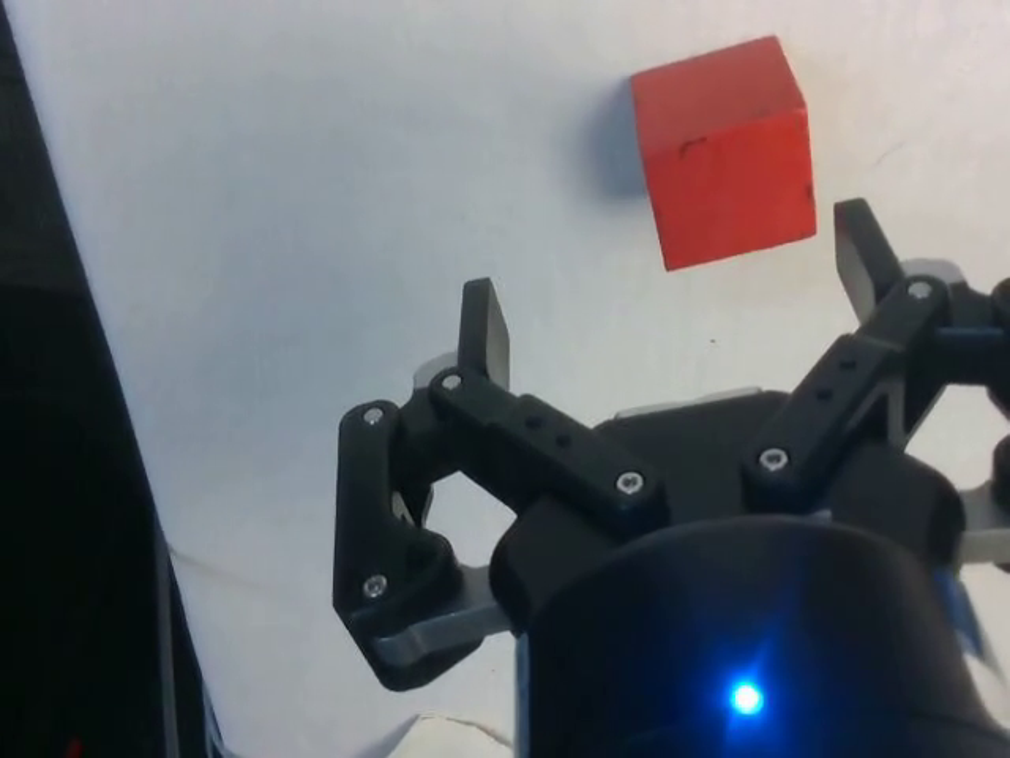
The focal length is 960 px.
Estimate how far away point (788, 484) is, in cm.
12.9
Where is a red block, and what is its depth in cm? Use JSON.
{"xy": [723, 135], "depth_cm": 29.0}
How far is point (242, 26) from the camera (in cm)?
32.2
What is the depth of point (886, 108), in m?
0.337
